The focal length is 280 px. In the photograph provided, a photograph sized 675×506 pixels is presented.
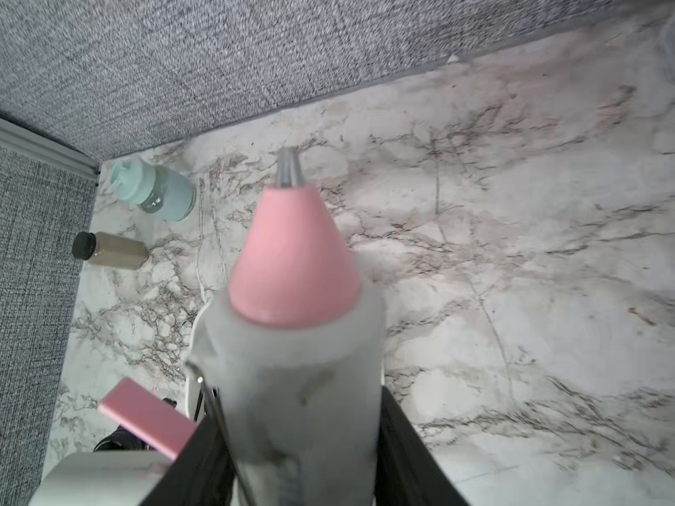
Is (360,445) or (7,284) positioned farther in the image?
(7,284)

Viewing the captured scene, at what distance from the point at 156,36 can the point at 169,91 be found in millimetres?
90

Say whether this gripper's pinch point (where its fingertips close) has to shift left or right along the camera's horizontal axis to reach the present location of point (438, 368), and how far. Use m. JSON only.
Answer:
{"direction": "right", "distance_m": 0.115}

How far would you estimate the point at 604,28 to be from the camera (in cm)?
32.4

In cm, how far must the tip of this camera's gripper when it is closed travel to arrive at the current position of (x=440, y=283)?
26.6

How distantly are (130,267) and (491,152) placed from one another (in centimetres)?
58.3

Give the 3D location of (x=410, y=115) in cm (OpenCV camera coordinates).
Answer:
(9.2, -16.7, 37.8)

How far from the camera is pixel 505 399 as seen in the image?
0.295 metres

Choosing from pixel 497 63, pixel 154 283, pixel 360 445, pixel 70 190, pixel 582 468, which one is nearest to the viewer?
pixel 360 445

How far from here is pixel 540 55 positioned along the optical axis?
1.113ft

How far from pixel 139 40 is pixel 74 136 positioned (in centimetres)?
34.3

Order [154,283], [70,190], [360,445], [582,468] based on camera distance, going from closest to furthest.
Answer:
[360,445], [582,468], [154,283], [70,190]

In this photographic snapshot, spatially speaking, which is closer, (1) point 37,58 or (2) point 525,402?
(2) point 525,402

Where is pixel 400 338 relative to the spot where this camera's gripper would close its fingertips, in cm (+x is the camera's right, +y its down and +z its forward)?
(8.0, 4.2, 23.9)

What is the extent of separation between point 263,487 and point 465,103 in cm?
40.3

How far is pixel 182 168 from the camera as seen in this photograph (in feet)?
1.685

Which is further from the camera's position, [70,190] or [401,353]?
[70,190]

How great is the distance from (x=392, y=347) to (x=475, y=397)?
87mm

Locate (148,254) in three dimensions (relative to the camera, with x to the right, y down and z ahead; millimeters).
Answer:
(-359, 3, 499)

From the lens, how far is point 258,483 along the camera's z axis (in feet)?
0.196

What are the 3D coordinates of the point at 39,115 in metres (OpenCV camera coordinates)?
(-0.582, -0.250, 0.480)

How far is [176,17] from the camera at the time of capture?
1.070 feet

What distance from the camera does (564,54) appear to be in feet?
1.089

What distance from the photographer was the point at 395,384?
0.328m

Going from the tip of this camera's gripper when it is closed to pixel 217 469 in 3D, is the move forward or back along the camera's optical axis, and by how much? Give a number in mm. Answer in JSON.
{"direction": "back", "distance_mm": 40}

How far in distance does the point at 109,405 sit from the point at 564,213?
1.242ft

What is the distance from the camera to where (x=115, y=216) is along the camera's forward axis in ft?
1.819
